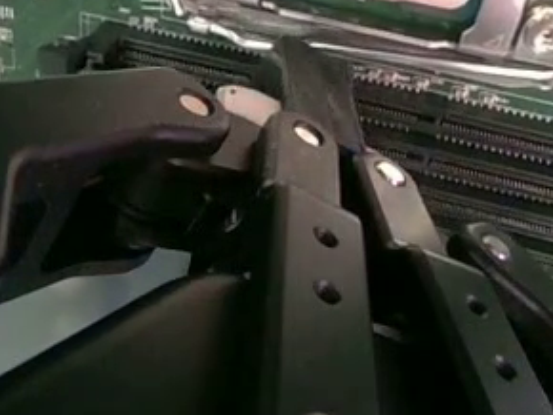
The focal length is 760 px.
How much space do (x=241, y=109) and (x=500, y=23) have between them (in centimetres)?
5.3

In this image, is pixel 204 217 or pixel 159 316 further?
pixel 204 217

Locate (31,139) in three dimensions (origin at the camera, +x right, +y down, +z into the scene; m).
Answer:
(-0.029, -0.008, 0.087)

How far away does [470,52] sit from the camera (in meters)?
0.15

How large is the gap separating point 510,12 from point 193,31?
0.218 ft

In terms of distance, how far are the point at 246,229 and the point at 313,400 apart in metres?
0.04

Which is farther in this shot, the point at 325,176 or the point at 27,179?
the point at 325,176

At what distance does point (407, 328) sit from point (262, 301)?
0.087ft

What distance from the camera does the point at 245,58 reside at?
0.538 ft

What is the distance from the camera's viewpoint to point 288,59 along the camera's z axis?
0.14m

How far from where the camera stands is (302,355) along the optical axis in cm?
7.5

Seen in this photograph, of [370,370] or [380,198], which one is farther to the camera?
[380,198]

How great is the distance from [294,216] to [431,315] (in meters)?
0.02

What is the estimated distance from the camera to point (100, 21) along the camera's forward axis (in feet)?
0.55

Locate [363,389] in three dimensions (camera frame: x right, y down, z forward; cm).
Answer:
(0.8, 1.7, 7.5)

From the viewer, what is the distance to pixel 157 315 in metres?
0.08

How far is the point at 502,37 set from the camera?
143mm

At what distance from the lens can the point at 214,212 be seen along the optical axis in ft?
0.38

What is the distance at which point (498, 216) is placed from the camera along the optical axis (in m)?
0.17

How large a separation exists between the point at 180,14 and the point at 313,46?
2.9 cm

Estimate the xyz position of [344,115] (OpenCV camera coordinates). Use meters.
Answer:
(0.012, -0.017, 0.140)
